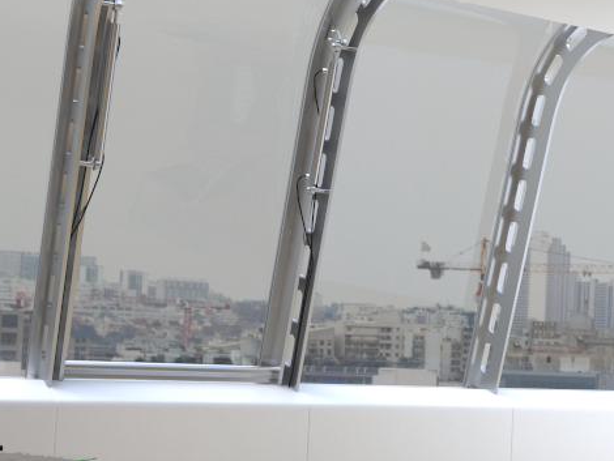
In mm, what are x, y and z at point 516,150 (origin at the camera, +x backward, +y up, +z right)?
(-7959, 552, 1449)

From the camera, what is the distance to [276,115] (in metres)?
7.24

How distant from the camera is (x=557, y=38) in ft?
25.0

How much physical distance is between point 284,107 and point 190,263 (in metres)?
1.12

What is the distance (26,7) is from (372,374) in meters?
3.26

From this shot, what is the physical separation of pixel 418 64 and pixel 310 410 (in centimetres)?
232

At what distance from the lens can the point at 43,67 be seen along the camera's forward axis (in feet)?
21.8

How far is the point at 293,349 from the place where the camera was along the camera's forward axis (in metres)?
7.61

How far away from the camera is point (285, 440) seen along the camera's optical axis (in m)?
7.09

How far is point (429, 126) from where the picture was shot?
7.68m

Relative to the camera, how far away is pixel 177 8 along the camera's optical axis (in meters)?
6.81

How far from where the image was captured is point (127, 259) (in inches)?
279

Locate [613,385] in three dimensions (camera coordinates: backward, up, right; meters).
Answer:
(-8.84, -1.21, 2.39)

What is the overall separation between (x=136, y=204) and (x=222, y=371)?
1.17m

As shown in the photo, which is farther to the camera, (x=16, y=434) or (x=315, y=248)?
(x=315, y=248)

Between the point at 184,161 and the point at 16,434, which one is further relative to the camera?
the point at 184,161

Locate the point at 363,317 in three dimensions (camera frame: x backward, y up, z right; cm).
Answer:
(-781, -59, 38)

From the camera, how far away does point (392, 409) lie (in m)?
7.42

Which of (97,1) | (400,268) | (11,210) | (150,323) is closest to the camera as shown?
(97,1)

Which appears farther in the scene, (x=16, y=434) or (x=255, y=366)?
(x=255, y=366)

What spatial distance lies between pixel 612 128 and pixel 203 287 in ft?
10.5

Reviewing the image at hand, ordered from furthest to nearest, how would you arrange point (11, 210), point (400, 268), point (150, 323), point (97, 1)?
point (400, 268)
point (150, 323)
point (11, 210)
point (97, 1)

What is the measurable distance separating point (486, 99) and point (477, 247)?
1028 mm
